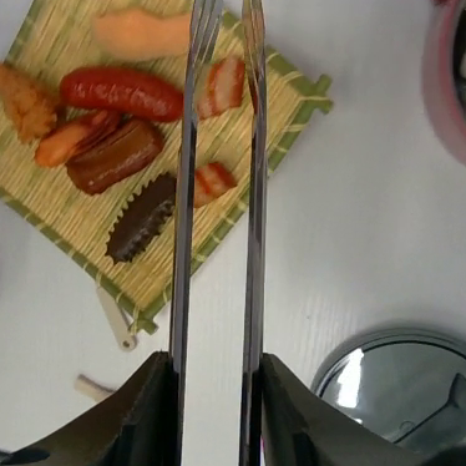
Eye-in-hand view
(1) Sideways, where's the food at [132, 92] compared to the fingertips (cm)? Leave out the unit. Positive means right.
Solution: -5.5
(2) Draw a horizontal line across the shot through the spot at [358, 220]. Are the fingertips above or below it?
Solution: below
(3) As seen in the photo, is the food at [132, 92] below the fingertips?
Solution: no
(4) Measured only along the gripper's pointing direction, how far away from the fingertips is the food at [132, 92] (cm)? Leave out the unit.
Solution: 23.0
